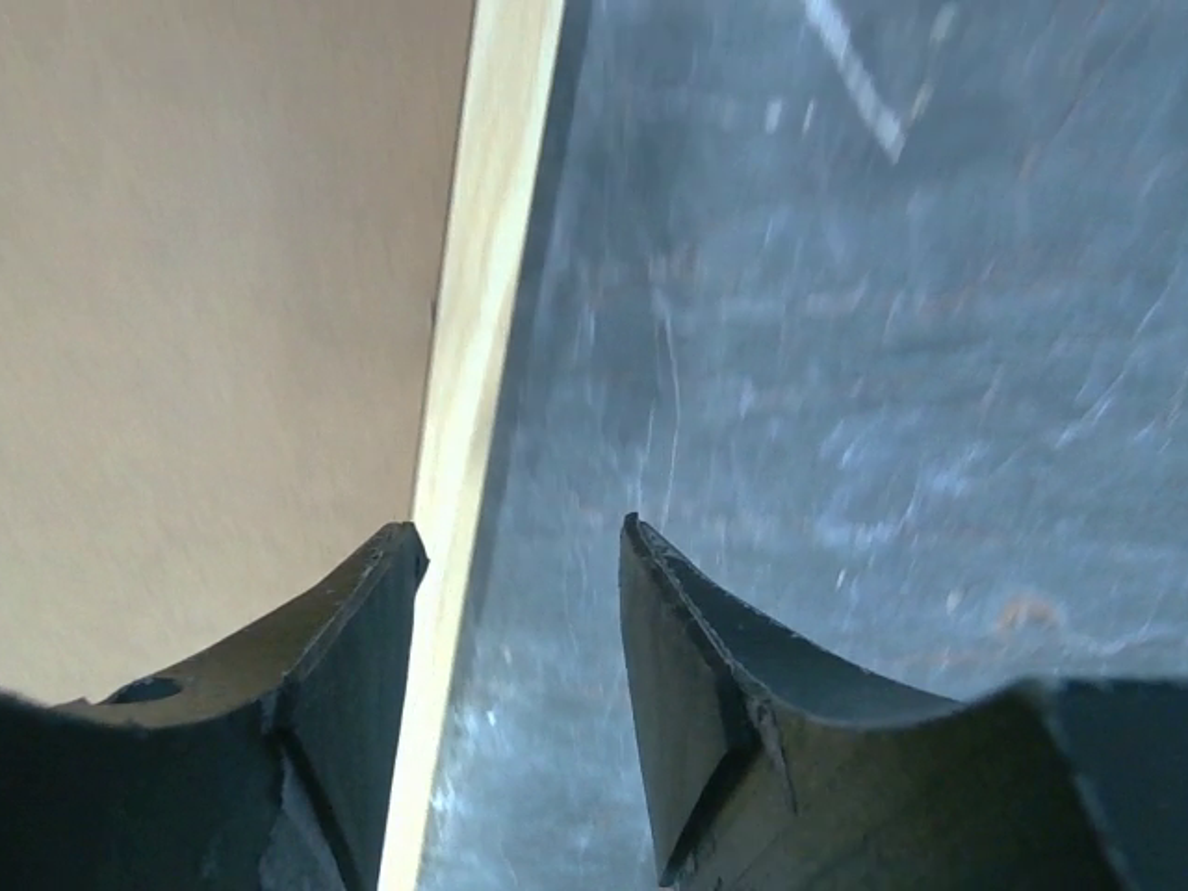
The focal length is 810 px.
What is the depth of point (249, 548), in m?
0.205
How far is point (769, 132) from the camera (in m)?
0.165
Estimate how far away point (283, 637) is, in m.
0.090
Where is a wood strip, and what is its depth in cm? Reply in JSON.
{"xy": [487, 121], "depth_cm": 15.7}
